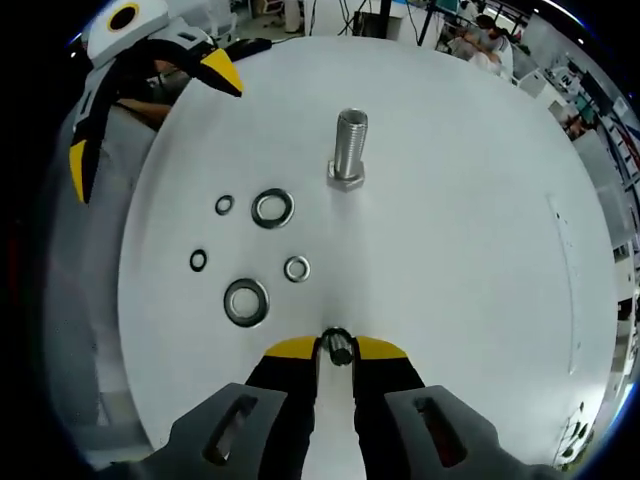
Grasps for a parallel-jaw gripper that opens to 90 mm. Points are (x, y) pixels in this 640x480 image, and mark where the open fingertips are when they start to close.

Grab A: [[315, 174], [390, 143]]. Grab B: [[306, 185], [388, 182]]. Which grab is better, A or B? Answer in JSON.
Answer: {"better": "A", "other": "misses"}

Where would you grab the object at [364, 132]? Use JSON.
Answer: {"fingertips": [[319, 147], [377, 156]]}

